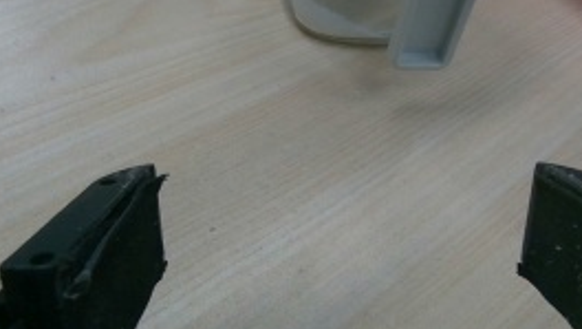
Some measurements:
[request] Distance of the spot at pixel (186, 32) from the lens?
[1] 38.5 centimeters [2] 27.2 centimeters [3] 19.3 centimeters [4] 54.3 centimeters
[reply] 3
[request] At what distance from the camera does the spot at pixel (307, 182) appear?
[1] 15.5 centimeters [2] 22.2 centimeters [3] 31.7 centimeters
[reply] 1
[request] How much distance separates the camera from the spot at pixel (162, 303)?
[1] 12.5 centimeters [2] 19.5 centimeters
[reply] 1
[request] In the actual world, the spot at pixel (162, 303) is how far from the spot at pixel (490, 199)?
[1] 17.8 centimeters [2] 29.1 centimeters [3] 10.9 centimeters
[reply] 3
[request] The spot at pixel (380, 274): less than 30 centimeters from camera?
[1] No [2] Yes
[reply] 2
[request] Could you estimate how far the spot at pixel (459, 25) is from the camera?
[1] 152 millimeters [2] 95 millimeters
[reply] 1
